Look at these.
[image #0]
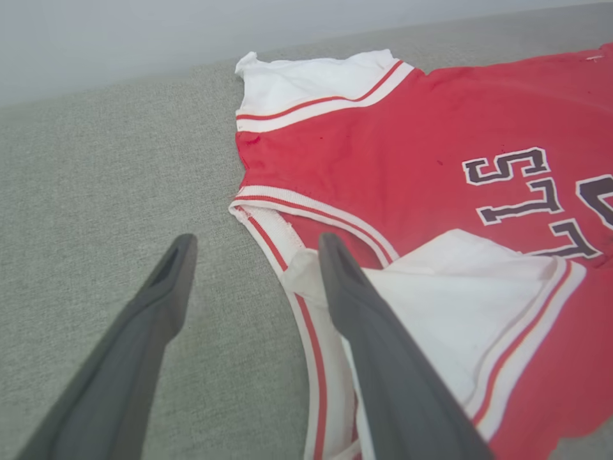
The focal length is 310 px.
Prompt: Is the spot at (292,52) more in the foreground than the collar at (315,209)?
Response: No

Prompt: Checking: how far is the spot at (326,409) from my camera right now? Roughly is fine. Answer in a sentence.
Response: The spot at (326,409) sits about 16 centimeters away.

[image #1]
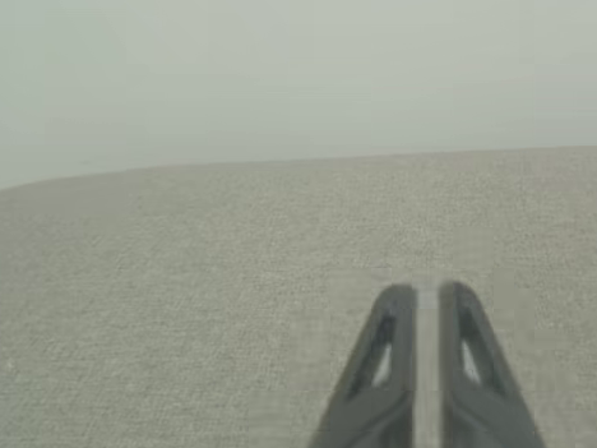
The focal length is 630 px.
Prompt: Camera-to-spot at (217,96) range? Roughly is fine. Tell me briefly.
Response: Roughly 72 centimeters from the viewpoint.

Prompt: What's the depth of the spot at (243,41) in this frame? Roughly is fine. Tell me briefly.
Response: About 69 centimeters from the camera.

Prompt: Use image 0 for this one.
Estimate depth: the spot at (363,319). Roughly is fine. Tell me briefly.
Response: 8 centimeters from the camera.

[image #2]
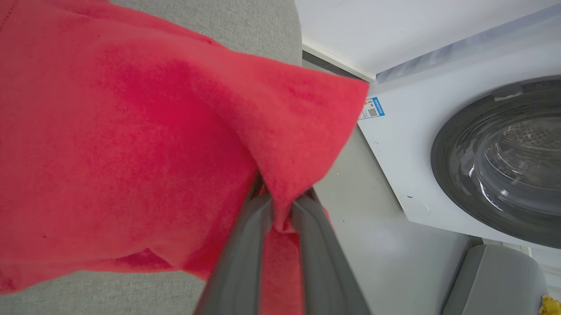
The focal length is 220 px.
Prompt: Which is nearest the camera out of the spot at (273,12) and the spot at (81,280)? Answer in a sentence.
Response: The spot at (81,280) is closest.

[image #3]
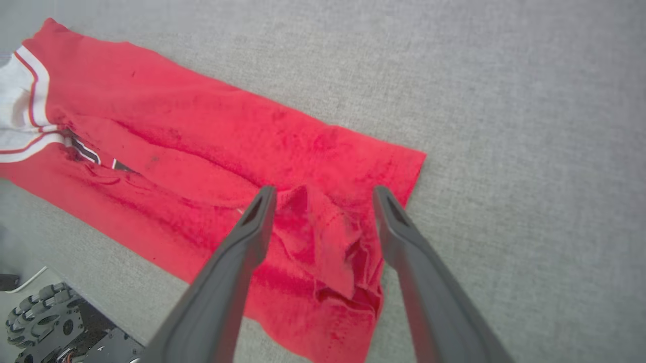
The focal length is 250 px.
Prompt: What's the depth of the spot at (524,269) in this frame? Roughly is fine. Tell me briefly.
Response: 12 centimeters or so.

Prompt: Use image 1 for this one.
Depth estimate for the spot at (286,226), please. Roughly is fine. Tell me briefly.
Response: Estimated at 41 centimeters.

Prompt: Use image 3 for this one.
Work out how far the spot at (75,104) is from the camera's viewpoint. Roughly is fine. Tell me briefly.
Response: 21 centimeters.

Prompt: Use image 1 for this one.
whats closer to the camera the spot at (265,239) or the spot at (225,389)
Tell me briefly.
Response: Going with the spot at (225,389).

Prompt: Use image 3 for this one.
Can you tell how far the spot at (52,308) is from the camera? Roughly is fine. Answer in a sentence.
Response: It's 41 centimeters away.

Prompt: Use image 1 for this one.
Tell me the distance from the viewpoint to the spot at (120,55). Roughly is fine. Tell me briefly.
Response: Maybe 72 centimeters.

